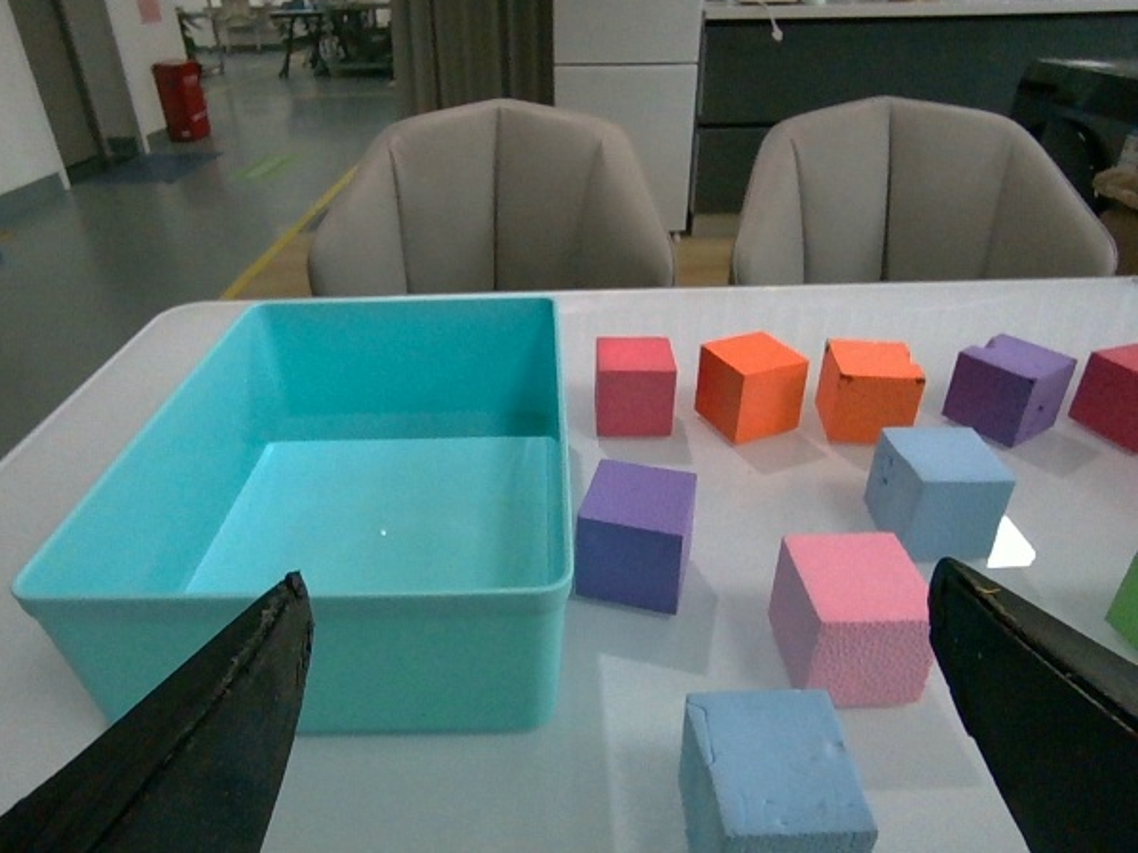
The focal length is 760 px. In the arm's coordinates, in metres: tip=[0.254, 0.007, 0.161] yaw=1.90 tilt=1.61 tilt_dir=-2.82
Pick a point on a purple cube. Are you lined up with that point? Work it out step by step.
Purple cube: pixel (635, 536)
Spot straight below the gripper: below the image
Error right in the image ≈ 0.054 m
Error up in the image ≈ 0.247 m
Image right, in the arm's axes = (cos(yaw), sin(yaw)) = (cos(1.90), sin(1.90)) = (-0.323, 0.946)
Image up, in the arm's axes = (-sin(yaw), cos(yaw)) = (-0.946, -0.323)
Move = error right × image right + error up × image up = 0.054 × (-0.323, 0.946) + 0.247 × (-0.946, -0.323) = (-0.251, -0.029) m
New position = tip + move = (0.254, 0.007) + (-0.251, -0.029) = (0.003, -0.022) m
Length of the move = √((-0.251)² + (-0.029)²) = 0.253 m
Lined up (within 0.02 m)? 0.253 ≥ 0.02, so no
